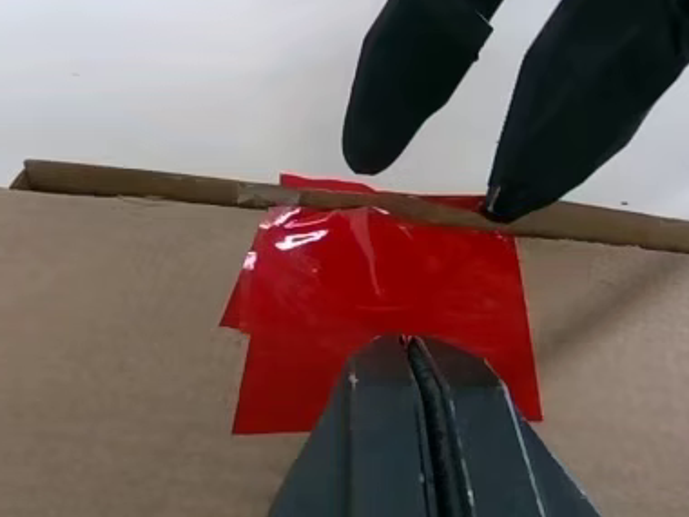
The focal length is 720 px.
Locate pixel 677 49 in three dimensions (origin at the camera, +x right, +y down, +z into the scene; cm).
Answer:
(5.5, -3.5, 12.0)

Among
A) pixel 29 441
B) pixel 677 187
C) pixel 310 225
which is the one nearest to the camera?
pixel 29 441

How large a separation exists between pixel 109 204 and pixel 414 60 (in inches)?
3.37

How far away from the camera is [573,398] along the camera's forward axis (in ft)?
0.34

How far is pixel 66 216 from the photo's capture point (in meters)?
0.13

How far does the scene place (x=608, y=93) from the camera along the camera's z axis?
120 mm

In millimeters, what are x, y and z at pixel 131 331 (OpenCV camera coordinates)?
(-33, 11, 111)

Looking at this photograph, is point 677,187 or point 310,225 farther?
point 677,187

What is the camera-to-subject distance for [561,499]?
0.205ft

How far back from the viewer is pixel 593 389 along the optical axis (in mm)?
106

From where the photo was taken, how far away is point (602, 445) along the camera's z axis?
0.10 meters

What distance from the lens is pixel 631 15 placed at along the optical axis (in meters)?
0.12

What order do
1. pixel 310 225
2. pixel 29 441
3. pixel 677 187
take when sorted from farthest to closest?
1. pixel 677 187
2. pixel 310 225
3. pixel 29 441

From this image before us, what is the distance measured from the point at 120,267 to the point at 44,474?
39 mm

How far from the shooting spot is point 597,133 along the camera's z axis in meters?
0.12

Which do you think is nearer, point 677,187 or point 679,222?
point 679,222

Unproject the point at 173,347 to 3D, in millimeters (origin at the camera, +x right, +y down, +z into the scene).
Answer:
(-26, 14, 108)

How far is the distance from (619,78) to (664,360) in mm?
47

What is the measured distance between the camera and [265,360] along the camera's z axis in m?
0.11

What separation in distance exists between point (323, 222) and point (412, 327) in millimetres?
27

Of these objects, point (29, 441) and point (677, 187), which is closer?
point (29, 441)

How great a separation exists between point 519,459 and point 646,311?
6.2cm

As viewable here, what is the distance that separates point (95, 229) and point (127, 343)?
0.03 metres
